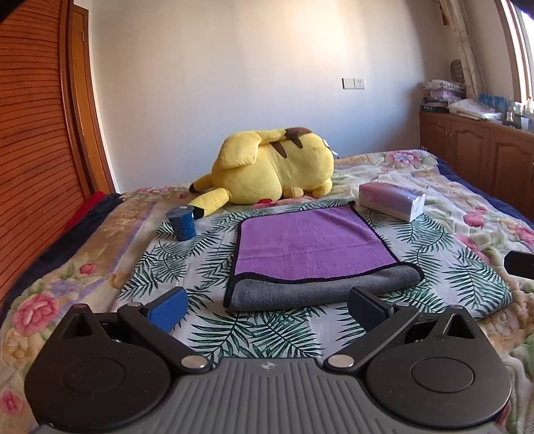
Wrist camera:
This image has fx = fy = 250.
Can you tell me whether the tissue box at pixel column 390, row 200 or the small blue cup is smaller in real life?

the small blue cup

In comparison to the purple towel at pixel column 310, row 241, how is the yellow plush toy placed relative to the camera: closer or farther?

farther

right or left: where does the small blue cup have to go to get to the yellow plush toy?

right

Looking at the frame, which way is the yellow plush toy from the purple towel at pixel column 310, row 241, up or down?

up

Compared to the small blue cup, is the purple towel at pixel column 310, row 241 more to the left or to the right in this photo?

right

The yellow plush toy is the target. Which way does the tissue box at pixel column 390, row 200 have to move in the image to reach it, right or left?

left

